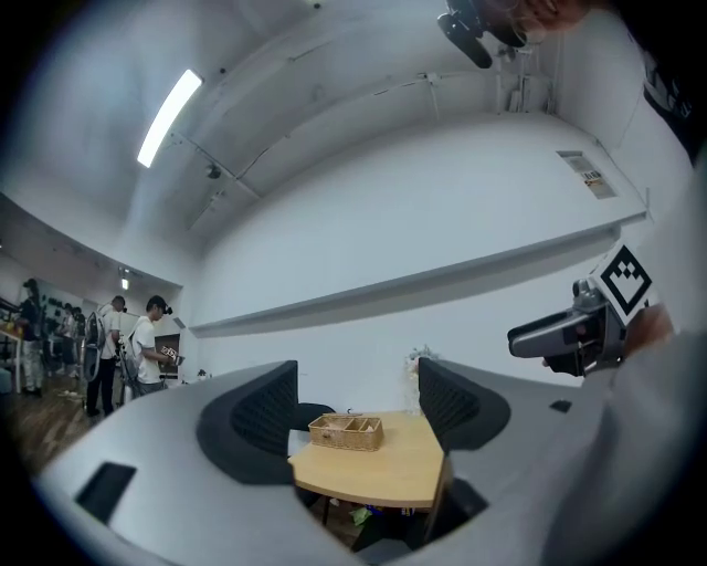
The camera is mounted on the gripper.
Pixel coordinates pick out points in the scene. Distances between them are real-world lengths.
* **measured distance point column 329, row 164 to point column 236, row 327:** 2.038 m
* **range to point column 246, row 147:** 1.454 m
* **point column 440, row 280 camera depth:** 0.926 m
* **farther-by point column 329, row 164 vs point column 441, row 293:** 0.648 m
